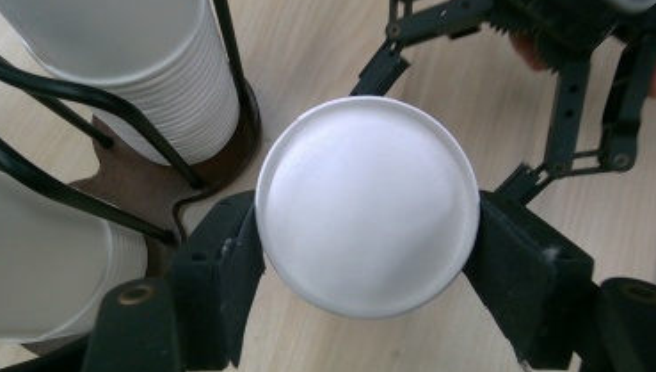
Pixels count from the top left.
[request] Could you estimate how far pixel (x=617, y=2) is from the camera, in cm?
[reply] The camera is 10.8 cm from pixel (x=617, y=2).
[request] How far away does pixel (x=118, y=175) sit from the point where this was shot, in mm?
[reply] Looks like 242 mm.
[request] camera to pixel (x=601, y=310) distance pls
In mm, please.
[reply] It's roughly 65 mm from the lens.
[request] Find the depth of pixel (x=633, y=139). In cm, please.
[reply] Estimated at 15.6 cm.
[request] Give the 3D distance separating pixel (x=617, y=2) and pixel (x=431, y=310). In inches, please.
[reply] Somewhere around 7.4 in.
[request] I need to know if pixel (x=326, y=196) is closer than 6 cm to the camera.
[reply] No
